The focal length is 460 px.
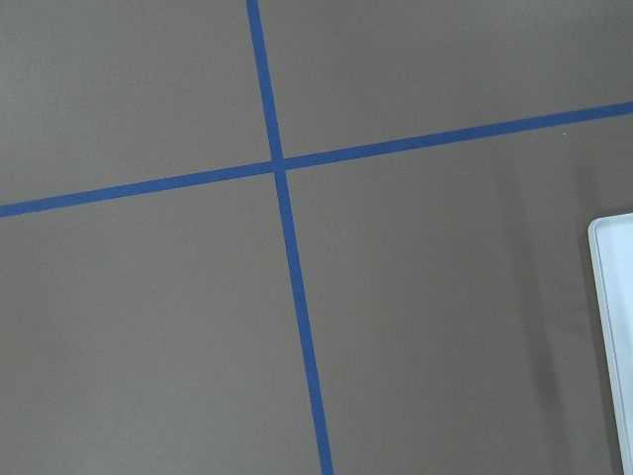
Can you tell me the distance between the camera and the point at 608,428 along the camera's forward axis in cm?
38.7

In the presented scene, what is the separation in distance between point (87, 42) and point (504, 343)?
1.448 feet

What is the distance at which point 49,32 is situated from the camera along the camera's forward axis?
0.397 meters

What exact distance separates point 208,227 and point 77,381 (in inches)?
6.85

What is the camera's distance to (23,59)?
397mm

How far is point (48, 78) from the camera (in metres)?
0.397

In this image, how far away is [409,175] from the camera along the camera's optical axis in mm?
392

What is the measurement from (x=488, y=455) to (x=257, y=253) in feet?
0.851

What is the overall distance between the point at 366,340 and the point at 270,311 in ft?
0.280

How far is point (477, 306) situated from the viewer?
39.0cm

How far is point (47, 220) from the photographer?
0.396 meters

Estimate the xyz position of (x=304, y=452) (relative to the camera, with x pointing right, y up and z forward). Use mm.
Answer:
(-11, -181, 391)

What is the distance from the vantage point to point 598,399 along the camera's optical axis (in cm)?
38.7

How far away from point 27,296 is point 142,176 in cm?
14.4

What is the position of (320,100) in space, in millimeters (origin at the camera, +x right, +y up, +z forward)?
(3, 119, 393)

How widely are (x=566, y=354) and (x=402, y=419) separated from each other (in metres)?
0.149

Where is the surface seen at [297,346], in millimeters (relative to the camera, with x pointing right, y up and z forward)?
(-17, -91, 392)

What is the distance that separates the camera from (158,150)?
0.395 m
